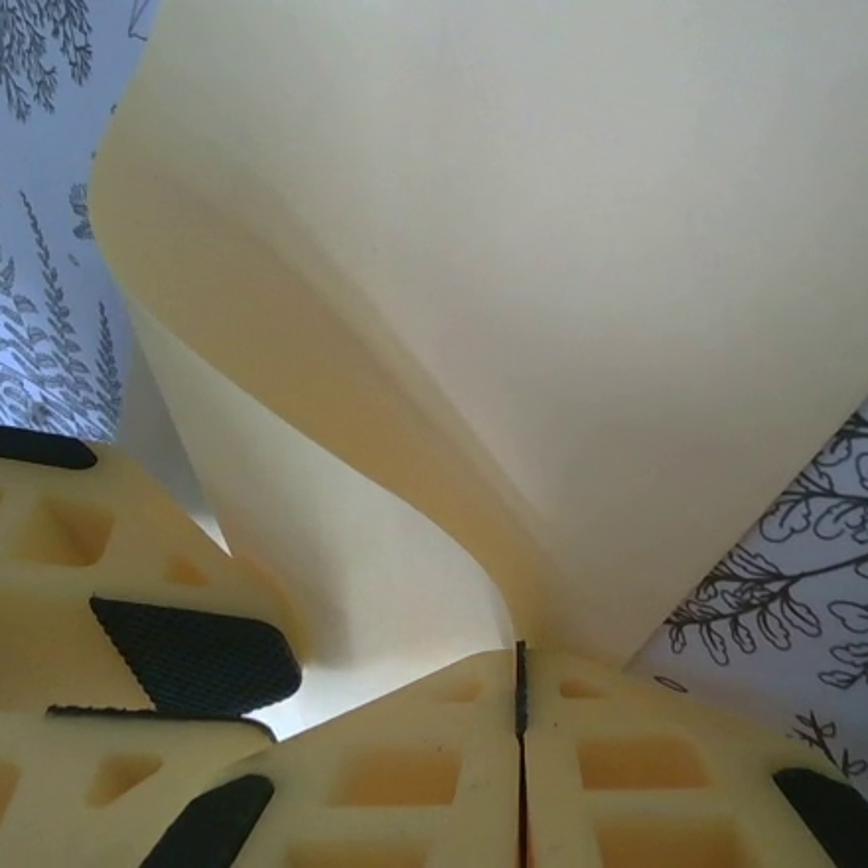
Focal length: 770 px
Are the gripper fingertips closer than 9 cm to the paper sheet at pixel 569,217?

yes

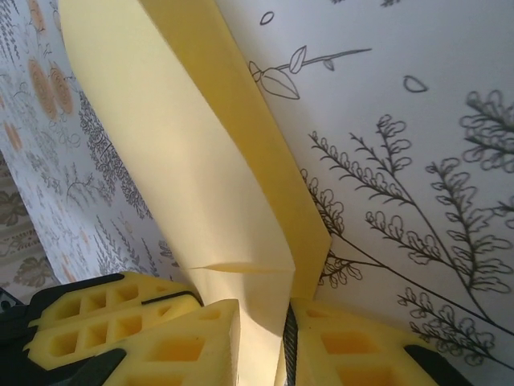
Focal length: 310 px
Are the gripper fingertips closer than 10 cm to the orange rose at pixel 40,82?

no

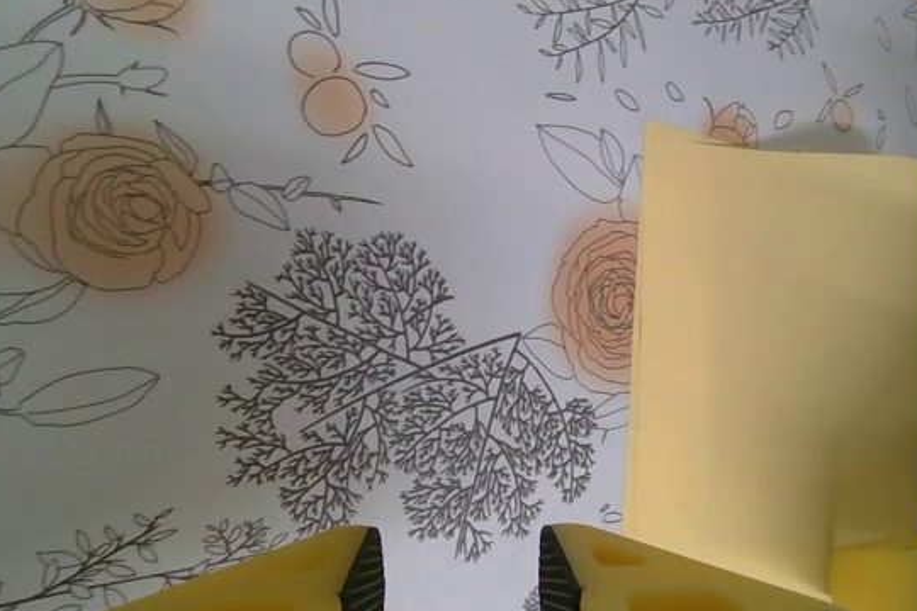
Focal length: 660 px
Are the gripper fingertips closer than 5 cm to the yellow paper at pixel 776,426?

no

